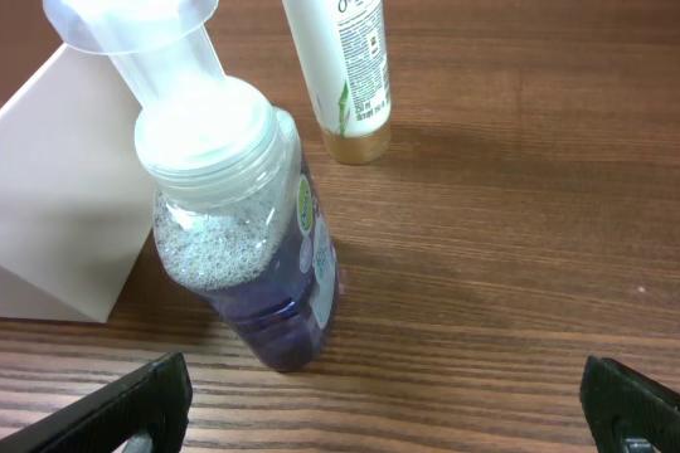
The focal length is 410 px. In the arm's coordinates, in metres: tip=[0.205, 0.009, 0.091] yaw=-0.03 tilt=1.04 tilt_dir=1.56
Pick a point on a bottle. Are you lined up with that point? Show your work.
Bottle: at (249, 227)
Spot straight below the gripper: (403, 440)
Error right in the image ≈ -0.046 m
Error up in the image ≈ 0.047 m
Image right, in the arm's axes = (cos(yaw), sin(yaw)) = (cos(-0.03), sin(-0.03)) = (1.000, -0.030)
Image up, in the arm's axes = (-sin(yaw), cos(yaw)) = (0.030, 1.000)
Move = error right × image right + error up × image up = -0.046 × (1.000, -0.030) + 0.047 × (0.030, 1.000) = (-0.045, 0.048) m
Target = tip + move = (0.205, 0.009) + (-0.045, 0.048) = (0.160, 0.057) m
Length of the move = √((-0.045)² + 0.048²) = 0.066 m
Lined up (within 0.02 m)? 0.066 ≥ 0.02, so no
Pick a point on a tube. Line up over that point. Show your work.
Tube: at (340, 76)
Spot straight below the gripper: (403, 440)
Error right in the image ≈ -0.033 m
Error up in the image ≈ 0.170 m
Image right, in the arm's axes = (cos(yaw), sin(yaw)) = (cos(-0.03), sin(-0.03)) = (1.000, -0.030)
Image up, in the arm's axes = (-sin(yaw), cos(yaw)) = (0.030, 1.000)
Move = error right × image right + error up × image up = -0.033 × (1.000, -0.030) + 0.170 × (0.030, 1.000) = (-0.028, 0.171) m
Target = tip + move = (0.205, 0.009) + (-0.028, 0.171) = (0.177, 0.180) m
Length of the move = √((-0.028)² + 0.171²) = 0.173 m
Lined up before moving (within 0.02 m)? 0.173 ≥ 0.02, so no
